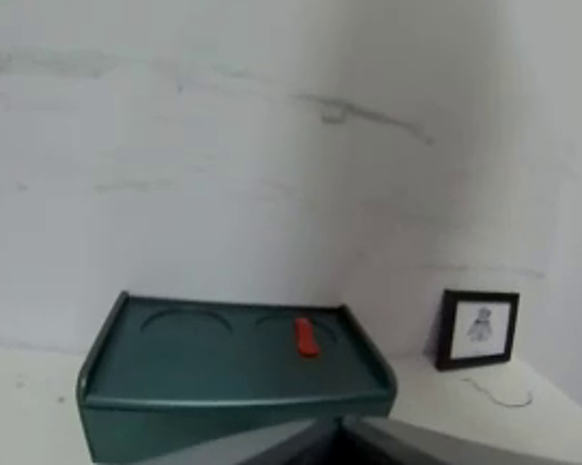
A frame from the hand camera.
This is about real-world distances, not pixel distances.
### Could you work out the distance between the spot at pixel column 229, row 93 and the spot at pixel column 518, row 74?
34.2 centimetres.

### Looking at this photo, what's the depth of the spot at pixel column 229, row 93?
27.5 centimetres.

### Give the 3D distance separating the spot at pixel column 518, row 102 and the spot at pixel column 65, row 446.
58.6 centimetres.

